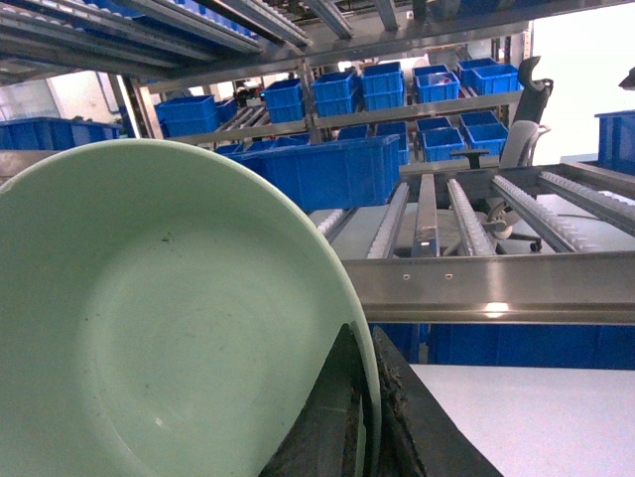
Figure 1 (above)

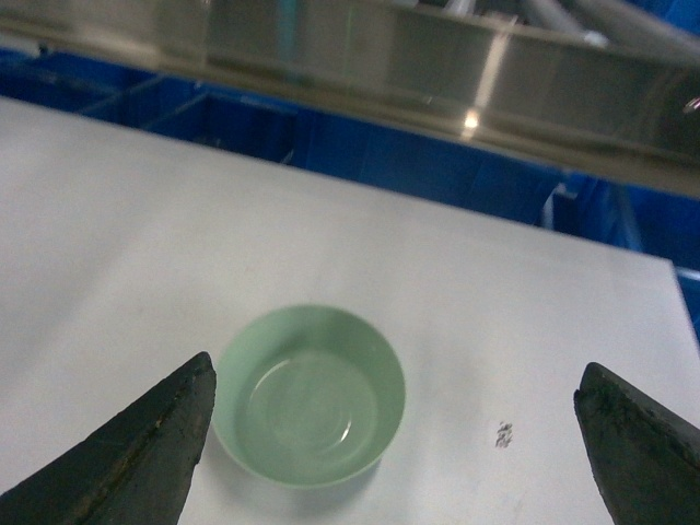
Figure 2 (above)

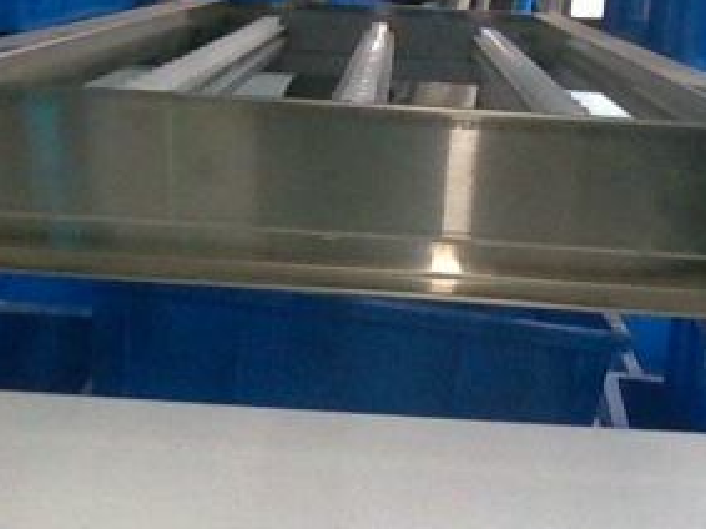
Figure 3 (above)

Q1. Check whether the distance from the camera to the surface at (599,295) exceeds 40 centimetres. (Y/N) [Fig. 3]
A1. Y.

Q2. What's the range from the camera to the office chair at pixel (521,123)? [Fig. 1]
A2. 153.3 centimetres.

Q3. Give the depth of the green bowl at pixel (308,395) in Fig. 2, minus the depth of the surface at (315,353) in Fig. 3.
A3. -54.6 centimetres.

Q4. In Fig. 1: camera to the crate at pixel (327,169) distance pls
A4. 105.1 centimetres.

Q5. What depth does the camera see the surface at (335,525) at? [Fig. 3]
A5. 50.3 centimetres.

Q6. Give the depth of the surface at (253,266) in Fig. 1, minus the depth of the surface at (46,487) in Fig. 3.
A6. -39.0 centimetres.

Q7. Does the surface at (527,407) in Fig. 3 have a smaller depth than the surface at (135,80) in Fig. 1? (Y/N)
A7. Y.

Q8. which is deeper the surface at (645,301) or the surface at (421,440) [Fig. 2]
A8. The surface at (645,301).

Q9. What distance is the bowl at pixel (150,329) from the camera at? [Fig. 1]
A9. 13.7 centimetres.

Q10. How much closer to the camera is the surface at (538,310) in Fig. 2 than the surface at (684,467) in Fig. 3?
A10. 15.9 centimetres.

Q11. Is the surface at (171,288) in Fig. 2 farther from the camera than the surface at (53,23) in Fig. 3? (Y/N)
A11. N.

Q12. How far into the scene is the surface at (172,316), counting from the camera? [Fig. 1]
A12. 13.6 centimetres.

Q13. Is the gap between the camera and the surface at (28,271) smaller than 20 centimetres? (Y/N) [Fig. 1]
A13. Y.

